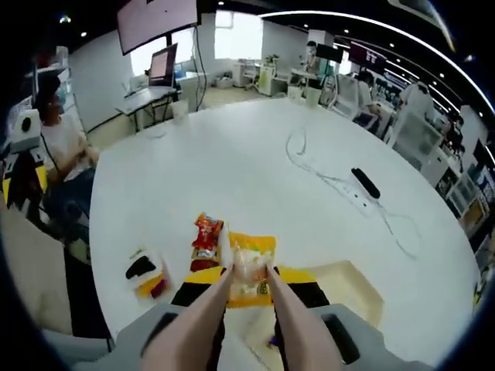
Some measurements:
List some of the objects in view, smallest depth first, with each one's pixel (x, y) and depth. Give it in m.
1. beige tray: [341, 282]; 0.210 m
2. red snack packet: [209, 229]; 0.226 m
3. white power strip: [354, 195]; 0.352 m
4. black handheld device: [363, 179]; 0.376 m
5. white office chair: [346, 102]; 1.494 m
6. white office chair: [282, 72]; 2.779 m
7. white office chair: [250, 73]; 3.447 m

